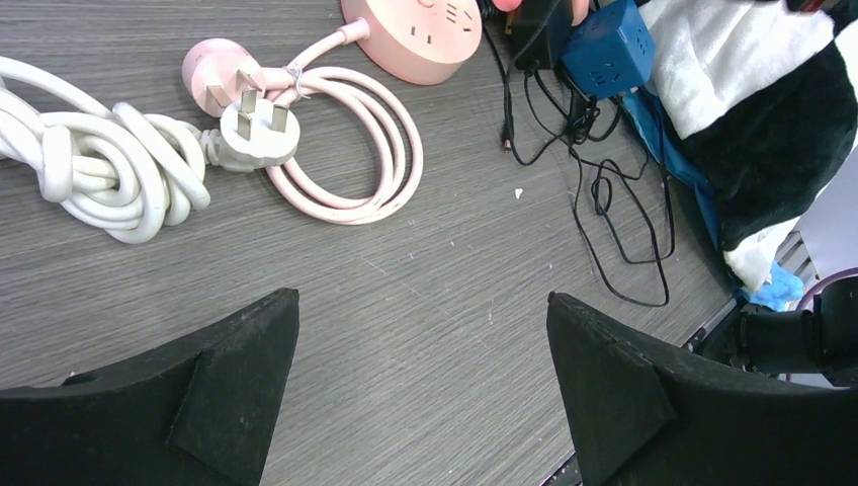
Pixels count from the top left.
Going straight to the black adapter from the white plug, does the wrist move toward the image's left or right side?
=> right
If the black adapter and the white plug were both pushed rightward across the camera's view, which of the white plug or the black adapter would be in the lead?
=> the black adapter
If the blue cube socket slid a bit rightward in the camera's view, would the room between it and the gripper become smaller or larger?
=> larger
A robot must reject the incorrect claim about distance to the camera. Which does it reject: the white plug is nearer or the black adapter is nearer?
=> the black adapter is nearer
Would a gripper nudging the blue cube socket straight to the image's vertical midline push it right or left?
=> left
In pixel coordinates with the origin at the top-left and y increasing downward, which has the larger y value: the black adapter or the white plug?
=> the white plug
